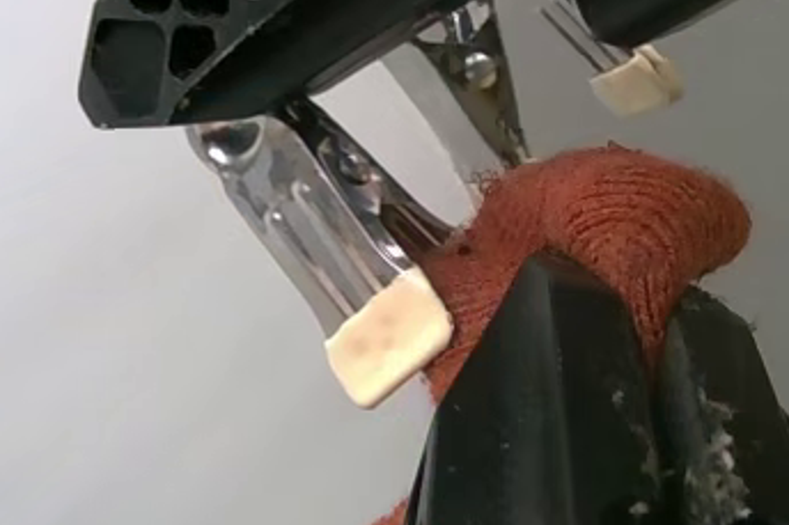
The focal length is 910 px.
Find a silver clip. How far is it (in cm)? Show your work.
Pixel: (342, 228)
Edge pixels: (281, 267), (401, 191)
Apparent span = √((401 − 281)² + (267 − 191)²) = 142 px
Actual span ≈ 2.0 cm
Depth = focal length × actual span ÷ apparent span = 910 × 2.0 ÷ 142 = 12.8 cm
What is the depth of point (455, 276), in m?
0.107
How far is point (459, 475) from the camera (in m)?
0.067
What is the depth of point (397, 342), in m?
0.105
